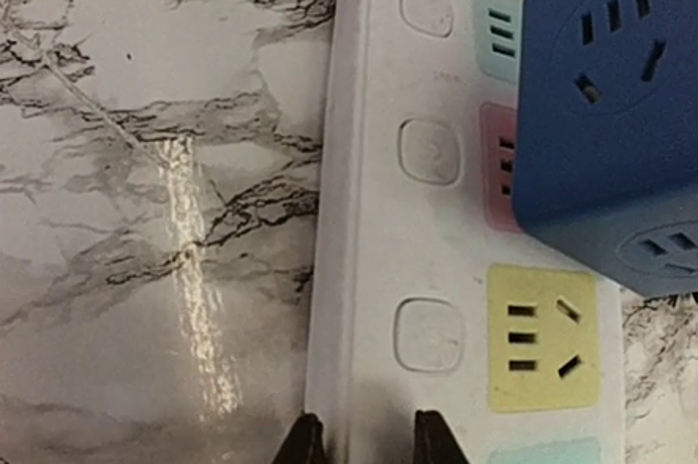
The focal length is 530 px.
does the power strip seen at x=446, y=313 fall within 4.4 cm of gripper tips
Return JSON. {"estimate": true}
